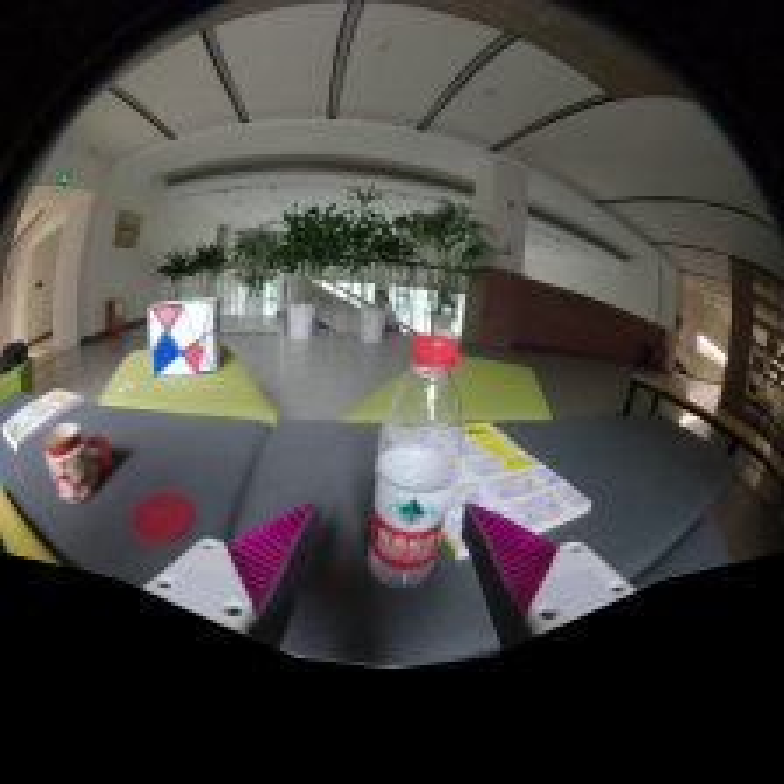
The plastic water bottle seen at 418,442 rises 22.0 cm from the table.
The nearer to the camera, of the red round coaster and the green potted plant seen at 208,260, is the red round coaster.
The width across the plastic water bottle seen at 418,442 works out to 5.5 cm.
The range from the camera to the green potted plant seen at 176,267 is 458.1 cm.
